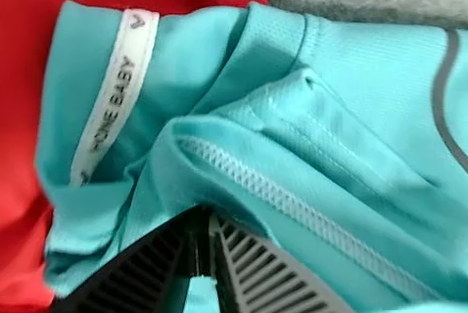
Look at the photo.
The length of the white neck label is about 5.6 cm.
The breadth of the white neck label is about 1.1 cm.
